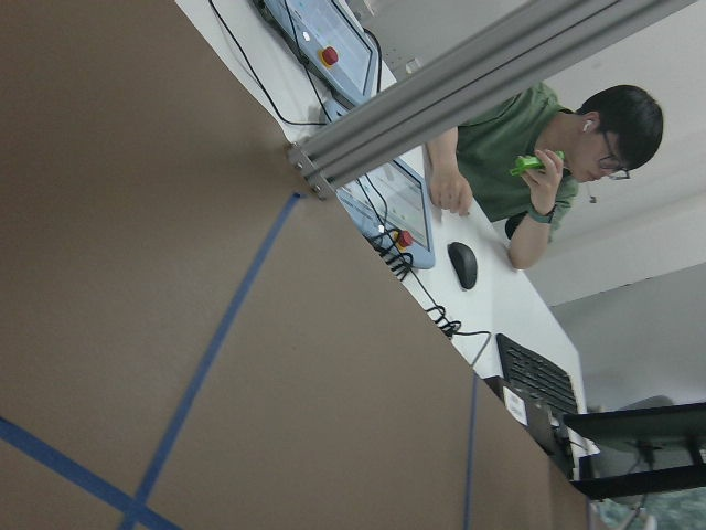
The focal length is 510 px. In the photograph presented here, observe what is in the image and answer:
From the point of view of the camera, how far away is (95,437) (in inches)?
12.58

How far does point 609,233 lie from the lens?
2.365 meters

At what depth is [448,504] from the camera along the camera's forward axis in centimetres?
60.3

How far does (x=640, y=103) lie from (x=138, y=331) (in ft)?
4.231

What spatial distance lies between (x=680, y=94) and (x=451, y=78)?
7.530 feet

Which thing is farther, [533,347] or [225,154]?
[533,347]

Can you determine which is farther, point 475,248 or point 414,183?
point 475,248

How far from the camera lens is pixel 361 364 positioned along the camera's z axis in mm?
563

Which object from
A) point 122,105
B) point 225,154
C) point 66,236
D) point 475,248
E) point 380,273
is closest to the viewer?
point 66,236

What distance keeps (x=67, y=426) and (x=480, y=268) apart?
3.452ft

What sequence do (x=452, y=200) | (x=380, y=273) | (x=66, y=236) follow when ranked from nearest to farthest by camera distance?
(x=66, y=236) → (x=380, y=273) → (x=452, y=200)

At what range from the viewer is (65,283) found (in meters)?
0.337

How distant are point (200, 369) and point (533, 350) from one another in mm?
1116

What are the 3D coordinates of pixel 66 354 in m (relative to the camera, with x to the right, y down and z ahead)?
(-0.181, 0.055, 0.322)

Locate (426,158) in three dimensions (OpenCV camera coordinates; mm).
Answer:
(170, -256, 1197)

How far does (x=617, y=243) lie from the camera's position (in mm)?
2302

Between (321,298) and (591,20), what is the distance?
13.78 inches

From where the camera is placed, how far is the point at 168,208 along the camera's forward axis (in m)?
0.424

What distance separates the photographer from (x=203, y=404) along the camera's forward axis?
389 millimetres

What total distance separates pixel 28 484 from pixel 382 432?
1.135 ft

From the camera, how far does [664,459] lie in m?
1.125

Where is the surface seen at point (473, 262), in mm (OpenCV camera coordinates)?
(263, -13, 1123)

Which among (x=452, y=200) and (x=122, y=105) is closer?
(x=122, y=105)
